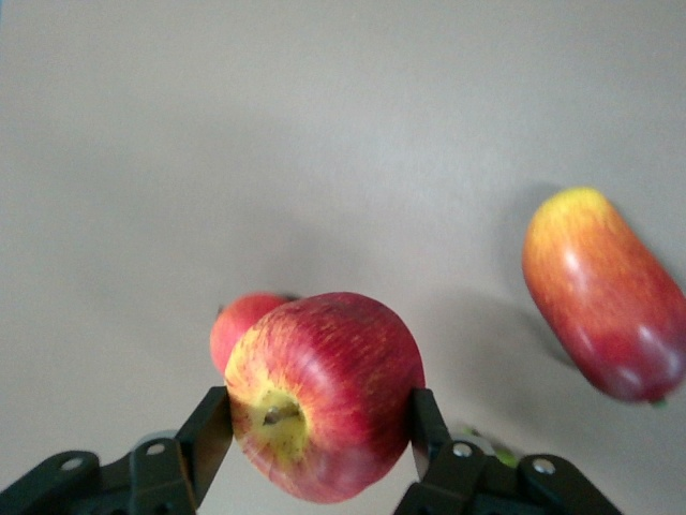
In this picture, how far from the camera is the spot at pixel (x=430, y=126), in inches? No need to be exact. 12 inches
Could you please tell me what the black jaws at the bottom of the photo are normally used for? Gripping and holding objects.
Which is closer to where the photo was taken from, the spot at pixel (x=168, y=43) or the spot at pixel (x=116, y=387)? the spot at pixel (x=168, y=43)
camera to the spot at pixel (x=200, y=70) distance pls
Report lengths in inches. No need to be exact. 15 inches
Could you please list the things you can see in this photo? I can see a red and yellow apple, a smaller round red object behind it, a red and yellow mango-like fruit, a bit of something green, and black gripper fingers on a plain grey surface.
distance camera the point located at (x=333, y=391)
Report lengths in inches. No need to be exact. 5 inches
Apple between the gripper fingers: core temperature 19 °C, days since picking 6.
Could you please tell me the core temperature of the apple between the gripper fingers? The apple's core temperature is 19 °C.
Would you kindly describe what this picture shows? A black two-fingered gripper is around a red and yellow apple, with a smaller red object behind it and an elongated red and yellow fruit to the right on a plain grey surface.
